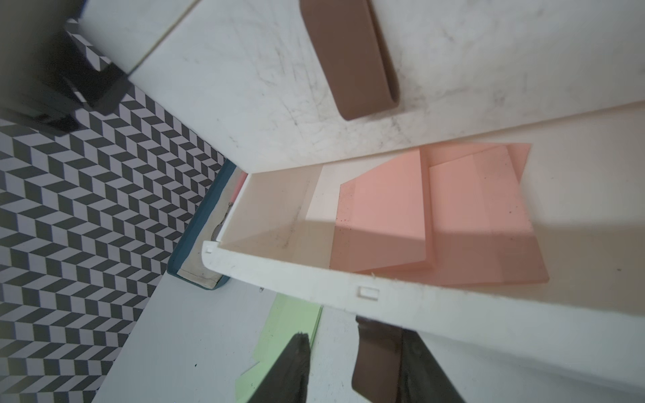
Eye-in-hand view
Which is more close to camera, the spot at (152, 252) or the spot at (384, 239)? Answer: Looks like the spot at (384, 239).
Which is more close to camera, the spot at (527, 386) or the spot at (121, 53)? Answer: Looks like the spot at (121, 53).
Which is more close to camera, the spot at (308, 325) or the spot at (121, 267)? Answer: Looks like the spot at (308, 325).
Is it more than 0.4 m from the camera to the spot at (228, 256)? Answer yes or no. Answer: No.
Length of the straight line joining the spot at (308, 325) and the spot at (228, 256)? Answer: The distance is about 0.147 m.
